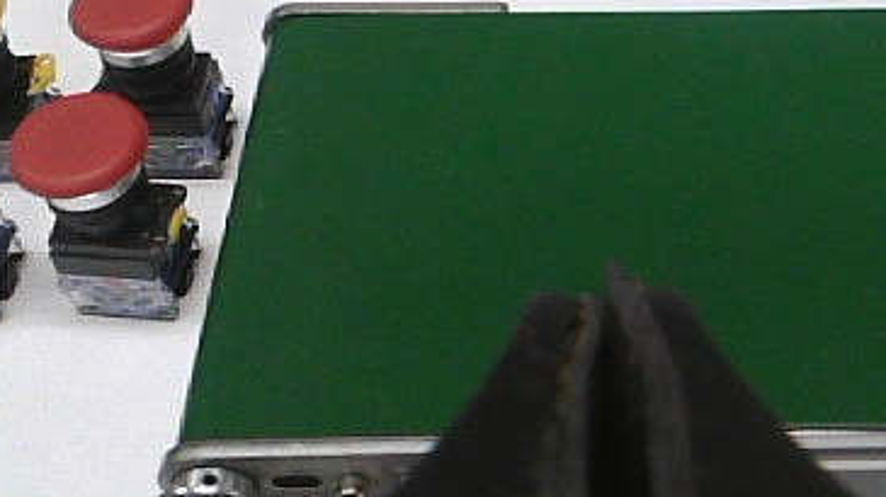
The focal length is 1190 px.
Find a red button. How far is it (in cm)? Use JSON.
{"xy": [134, 6], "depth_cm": 38.1}
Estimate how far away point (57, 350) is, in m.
0.379
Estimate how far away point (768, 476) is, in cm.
7.3
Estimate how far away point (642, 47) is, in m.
0.383
